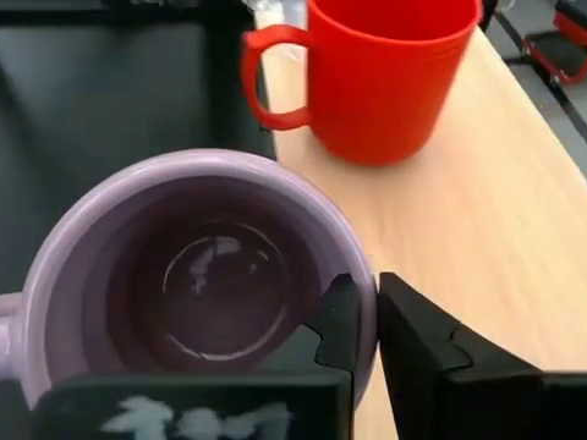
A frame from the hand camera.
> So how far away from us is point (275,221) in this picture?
Roughly 0.128 metres
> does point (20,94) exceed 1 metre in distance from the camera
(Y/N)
N
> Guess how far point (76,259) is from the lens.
Roughly 0.104 metres
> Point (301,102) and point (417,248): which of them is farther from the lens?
Point (301,102)
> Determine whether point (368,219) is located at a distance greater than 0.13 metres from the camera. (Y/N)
Y
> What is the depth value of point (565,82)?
Roughly 1.980 metres
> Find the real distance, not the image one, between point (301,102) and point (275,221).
Roughly 0.188 metres
